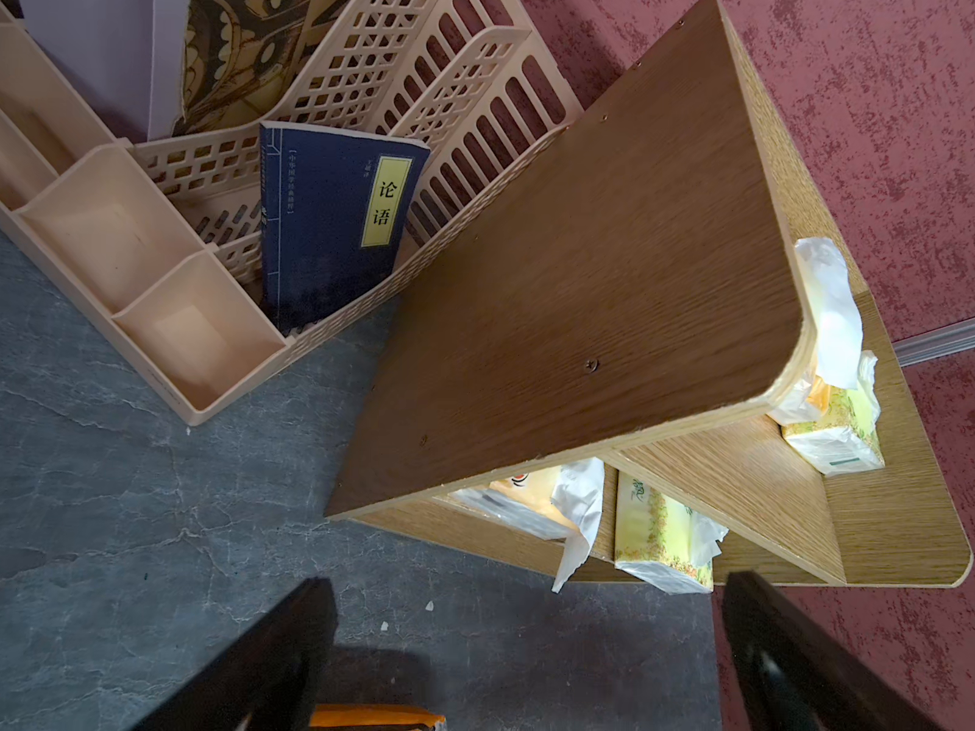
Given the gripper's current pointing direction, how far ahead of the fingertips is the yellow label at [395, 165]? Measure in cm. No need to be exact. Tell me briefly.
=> 33 cm more.
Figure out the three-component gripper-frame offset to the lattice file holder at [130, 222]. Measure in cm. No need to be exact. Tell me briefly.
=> Looks like 31 cm left, 4 cm up and 27 cm forward.
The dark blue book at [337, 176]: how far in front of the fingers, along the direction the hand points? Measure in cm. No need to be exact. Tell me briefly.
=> Still 30 cm.
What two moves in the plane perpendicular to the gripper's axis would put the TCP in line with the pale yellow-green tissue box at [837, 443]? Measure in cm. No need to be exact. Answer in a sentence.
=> The in-plane displacement from the gripper axis to the pale yellow-green tissue box at [837, 443] amounts to 23 cm right and 10 cm down.
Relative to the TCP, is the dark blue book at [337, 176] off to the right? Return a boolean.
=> False
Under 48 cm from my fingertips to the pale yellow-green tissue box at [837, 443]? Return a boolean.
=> True
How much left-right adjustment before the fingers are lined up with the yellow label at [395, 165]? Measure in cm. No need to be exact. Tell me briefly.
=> Looks like 12 cm left.
